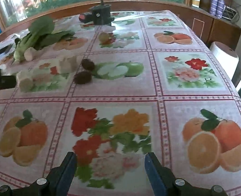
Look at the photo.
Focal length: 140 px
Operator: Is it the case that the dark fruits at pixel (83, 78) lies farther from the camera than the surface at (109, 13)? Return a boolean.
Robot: false
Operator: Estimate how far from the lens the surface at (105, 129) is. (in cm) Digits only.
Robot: 15
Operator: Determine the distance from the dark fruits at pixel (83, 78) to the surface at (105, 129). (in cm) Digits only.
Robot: 9
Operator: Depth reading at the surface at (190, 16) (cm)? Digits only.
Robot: 97
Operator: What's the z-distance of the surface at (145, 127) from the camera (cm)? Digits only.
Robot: 15
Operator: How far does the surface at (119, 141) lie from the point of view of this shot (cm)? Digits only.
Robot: 14
